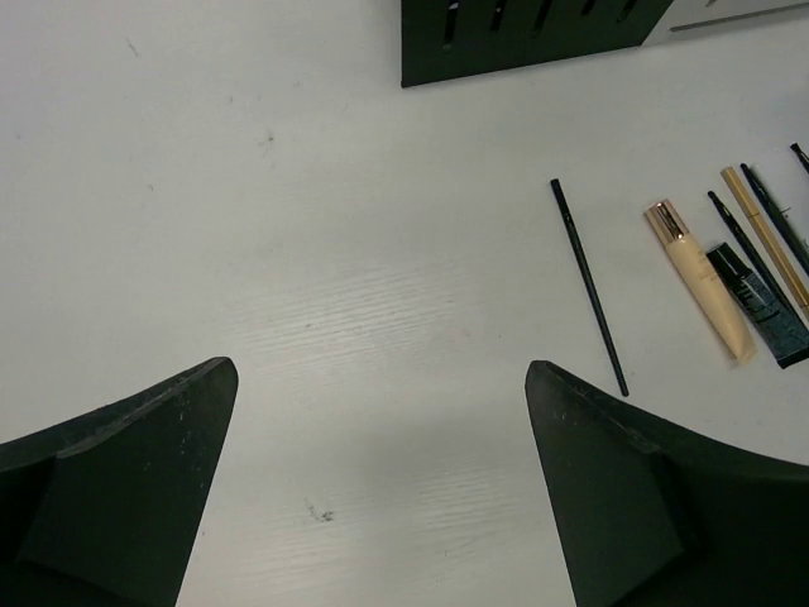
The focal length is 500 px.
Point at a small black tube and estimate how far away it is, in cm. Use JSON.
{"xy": [781, 329], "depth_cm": 33.3}
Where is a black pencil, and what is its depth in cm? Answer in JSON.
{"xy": [554, 183], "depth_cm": 36.0}
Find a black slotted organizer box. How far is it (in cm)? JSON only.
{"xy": [453, 38], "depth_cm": 32.5}
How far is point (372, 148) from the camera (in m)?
0.367
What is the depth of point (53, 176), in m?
0.366
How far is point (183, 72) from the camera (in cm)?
37.7
